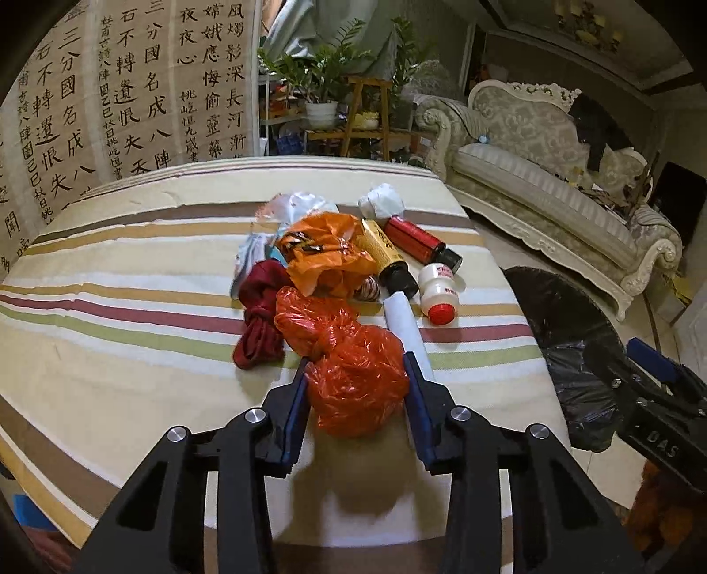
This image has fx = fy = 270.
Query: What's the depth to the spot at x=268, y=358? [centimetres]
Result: Approx. 14.1 centimetres
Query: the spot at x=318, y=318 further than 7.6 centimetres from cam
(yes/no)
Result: Yes
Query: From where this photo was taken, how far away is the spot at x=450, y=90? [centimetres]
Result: Approx. 274.0 centimetres
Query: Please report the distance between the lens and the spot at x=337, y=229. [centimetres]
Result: Approx. 16.8 centimetres
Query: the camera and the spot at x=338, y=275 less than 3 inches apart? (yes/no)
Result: No
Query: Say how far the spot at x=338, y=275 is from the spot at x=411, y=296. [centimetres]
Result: Approx. 6.1 centimetres
